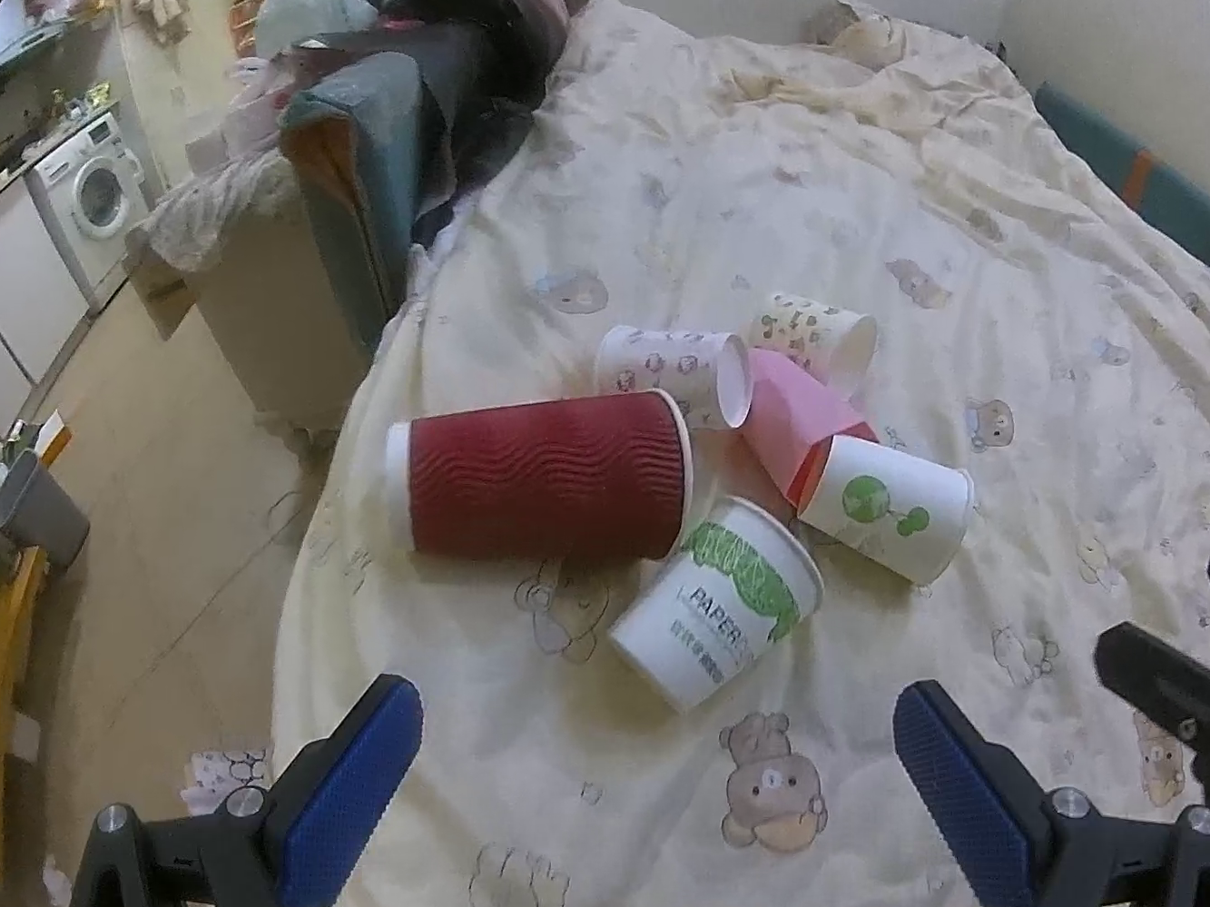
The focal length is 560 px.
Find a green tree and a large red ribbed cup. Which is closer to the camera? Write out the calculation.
Green tree: at (883, 508), depth ≈ 26.7 cm
Large red ribbed cup: at (545, 476), depth ≈ 23.0 cm
Compare the depths: 23.0 < 26.7
Answer: large red ribbed cup
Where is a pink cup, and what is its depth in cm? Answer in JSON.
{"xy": [789, 421], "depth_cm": 29.7}
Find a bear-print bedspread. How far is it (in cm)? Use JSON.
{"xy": [654, 848], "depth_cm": 21.9}
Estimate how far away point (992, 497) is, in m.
0.338
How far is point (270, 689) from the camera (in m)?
0.734
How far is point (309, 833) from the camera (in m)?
0.061
